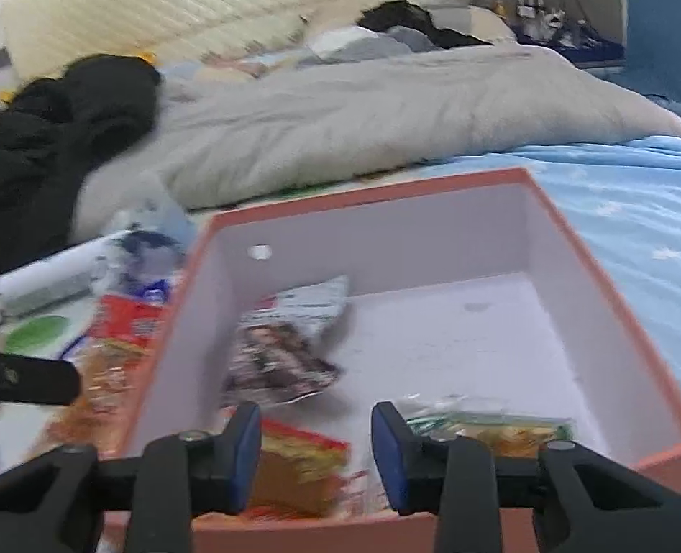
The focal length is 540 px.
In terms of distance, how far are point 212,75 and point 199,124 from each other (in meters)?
0.401

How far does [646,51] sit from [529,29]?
0.485 metres

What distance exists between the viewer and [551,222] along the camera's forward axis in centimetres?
41.1

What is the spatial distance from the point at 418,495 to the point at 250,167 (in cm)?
72.3

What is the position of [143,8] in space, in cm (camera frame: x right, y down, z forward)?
(-70.2, -98.1, 167.7)

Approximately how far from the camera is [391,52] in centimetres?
119.5

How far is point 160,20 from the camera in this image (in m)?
1.708

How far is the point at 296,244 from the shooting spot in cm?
51.4

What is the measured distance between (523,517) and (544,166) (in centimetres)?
61.1

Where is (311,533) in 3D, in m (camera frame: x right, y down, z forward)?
(-0.011, 0.110, 0.210)

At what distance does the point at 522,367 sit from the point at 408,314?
0.417 feet

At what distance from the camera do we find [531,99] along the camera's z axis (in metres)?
0.766

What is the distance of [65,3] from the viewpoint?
5.337ft

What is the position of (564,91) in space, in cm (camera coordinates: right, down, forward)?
(37.3, -30.5, 79.4)

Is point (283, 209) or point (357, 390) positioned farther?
point (283, 209)

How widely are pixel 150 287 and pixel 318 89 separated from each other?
0.600 m

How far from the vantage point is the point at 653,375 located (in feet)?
0.815

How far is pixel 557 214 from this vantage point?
38.9 centimetres

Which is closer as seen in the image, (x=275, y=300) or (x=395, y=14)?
(x=275, y=300)

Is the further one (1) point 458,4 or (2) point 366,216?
(1) point 458,4

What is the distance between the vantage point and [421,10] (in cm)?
149.1

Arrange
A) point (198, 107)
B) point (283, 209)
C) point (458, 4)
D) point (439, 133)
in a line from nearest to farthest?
point (283, 209)
point (439, 133)
point (198, 107)
point (458, 4)

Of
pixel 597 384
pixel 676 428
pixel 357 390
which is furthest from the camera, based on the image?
pixel 357 390
